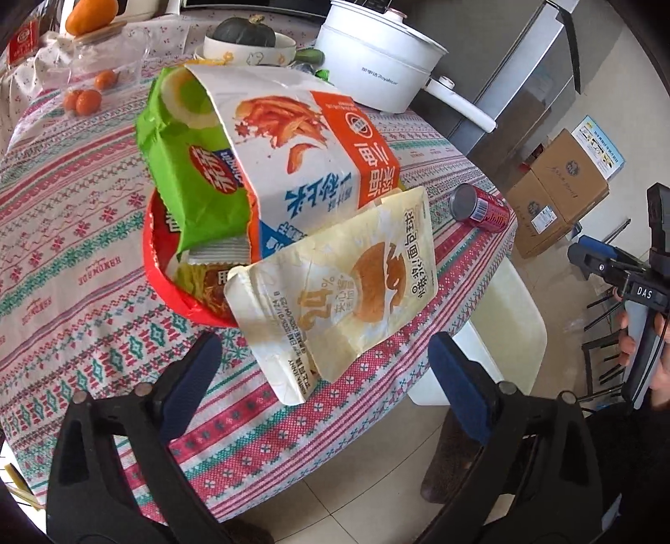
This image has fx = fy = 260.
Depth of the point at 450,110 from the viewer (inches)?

It's 20.9 inches away.

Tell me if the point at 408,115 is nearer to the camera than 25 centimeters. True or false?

false

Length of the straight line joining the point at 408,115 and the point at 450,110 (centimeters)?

~19.5 centimeters

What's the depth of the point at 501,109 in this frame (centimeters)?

Estimated at 41.6 centimeters.

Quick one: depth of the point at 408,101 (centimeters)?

About 39.1 centimeters from the camera.

